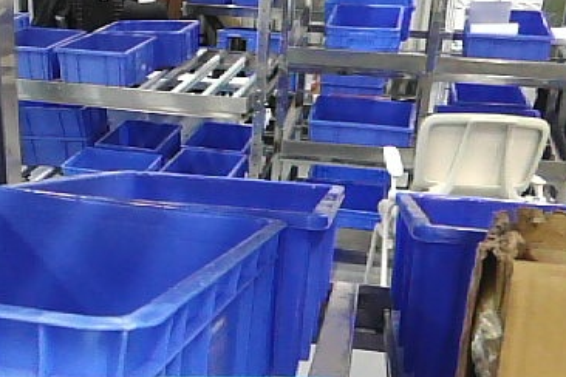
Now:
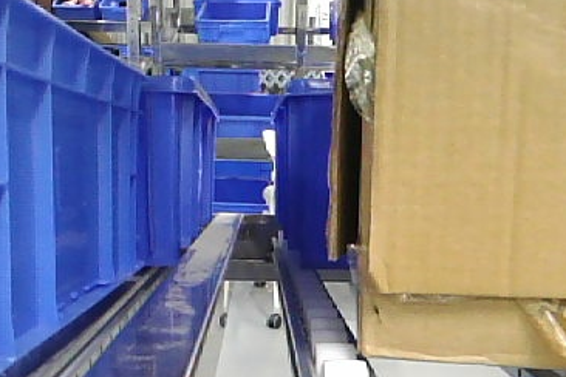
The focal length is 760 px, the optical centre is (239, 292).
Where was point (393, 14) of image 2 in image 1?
[521, 309]
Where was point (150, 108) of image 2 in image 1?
[285, 240]
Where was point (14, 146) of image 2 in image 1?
out of view
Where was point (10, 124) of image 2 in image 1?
out of view
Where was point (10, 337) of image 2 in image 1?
out of view
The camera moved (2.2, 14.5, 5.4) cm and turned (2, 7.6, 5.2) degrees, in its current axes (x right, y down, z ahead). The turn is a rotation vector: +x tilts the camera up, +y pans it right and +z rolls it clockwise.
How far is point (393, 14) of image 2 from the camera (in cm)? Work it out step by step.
Match in image 1: (521, 309)
Lens distortion: small
Without the rotation = (521, 309) rotated by (-2, -7.6, -5.2) degrees = (413, 314)
Parallax in y = 314 - 14 = 300 px
Pixels from centre = 314 - 292 = 22 px
Depth = (focal length * move down - pixels from centre * move ahead) / parallax = (760 * 14.5 - 22 * 5.4) / 300 = (11020 - 118.8) / 300 = 10901.2 / 300 = 36.3 cm
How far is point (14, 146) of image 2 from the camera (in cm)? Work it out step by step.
Match in image 1: out of view, so can't triangulate
Estimated depth ≈ 35.0 cm
